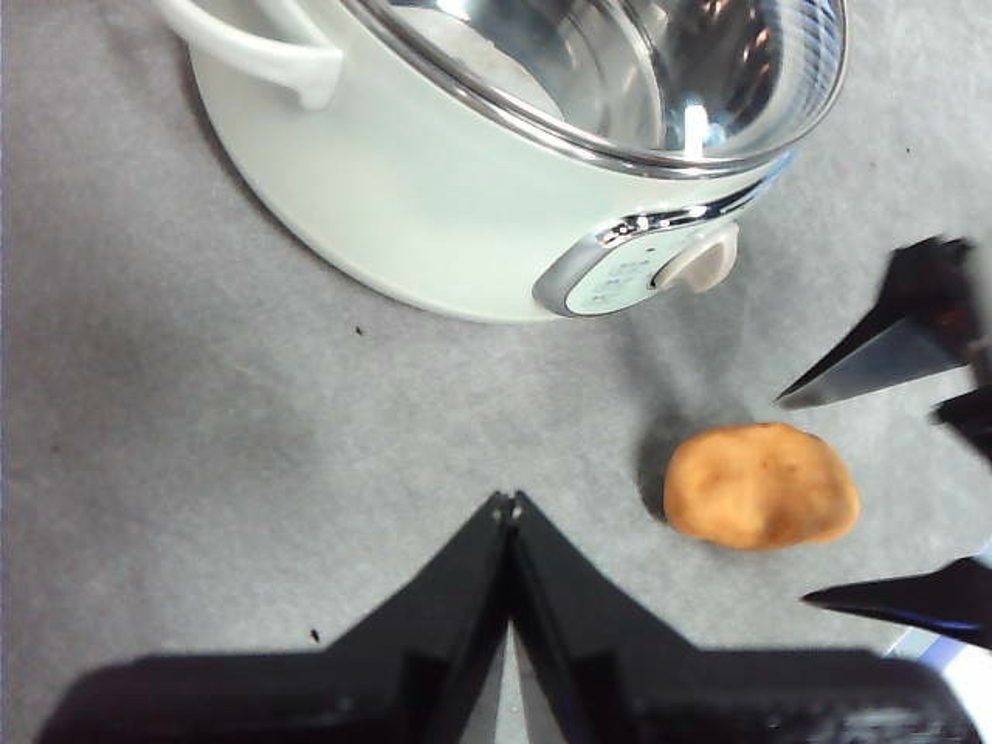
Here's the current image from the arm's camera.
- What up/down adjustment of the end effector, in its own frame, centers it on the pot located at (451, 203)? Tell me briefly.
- 4.2 cm up.
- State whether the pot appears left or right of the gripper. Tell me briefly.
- Left.
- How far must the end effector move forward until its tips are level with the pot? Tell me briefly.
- Roughly 13.2 cm.
